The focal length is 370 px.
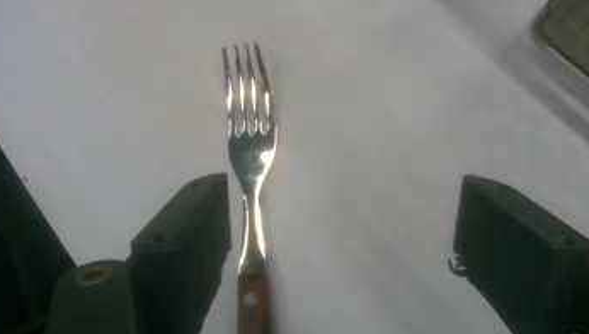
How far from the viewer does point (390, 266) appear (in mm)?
161

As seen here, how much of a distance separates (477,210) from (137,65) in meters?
0.185

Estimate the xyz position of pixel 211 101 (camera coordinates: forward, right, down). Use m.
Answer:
(0.192, -0.042, -0.033)

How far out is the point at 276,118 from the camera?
185 mm

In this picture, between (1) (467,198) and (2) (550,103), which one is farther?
(2) (550,103)

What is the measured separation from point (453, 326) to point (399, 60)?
0.125 metres

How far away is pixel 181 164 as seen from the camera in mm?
186

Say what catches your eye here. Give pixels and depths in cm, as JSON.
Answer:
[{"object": "fork", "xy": [251, 179], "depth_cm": 17.9}]

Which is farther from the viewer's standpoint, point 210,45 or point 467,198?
point 210,45

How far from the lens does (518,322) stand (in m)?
0.073

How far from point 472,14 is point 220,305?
0.186 meters

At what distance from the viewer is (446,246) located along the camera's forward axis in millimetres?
159

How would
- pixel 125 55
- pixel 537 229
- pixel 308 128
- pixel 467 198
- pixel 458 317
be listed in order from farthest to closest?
pixel 125 55 → pixel 308 128 → pixel 458 317 → pixel 467 198 → pixel 537 229

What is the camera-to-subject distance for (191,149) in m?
0.187

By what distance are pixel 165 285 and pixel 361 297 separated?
0.113 meters

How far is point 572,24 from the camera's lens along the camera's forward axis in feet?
0.499

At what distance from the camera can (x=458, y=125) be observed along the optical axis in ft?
0.559

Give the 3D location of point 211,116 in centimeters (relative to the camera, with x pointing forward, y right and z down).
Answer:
(19.0, -4.2, -2.5)
